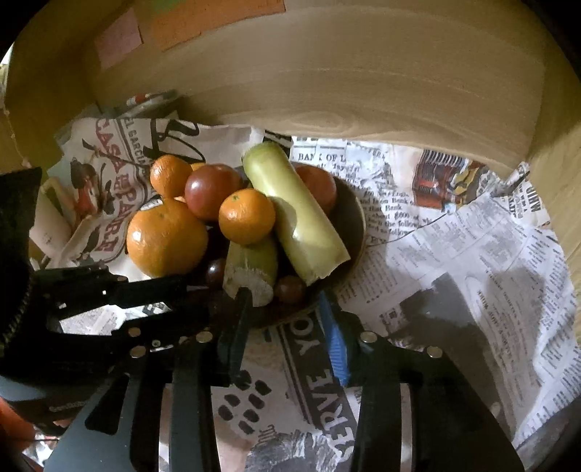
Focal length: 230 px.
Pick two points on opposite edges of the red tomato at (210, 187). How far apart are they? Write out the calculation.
Real size: about 4.3 cm
Edges: (192, 212), (228, 165)
Size in the image = sqrt((228 - 192)^2 + (212 - 165)^2) = 59 px
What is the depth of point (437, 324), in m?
0.123
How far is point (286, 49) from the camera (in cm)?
18.6
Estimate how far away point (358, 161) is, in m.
0.257
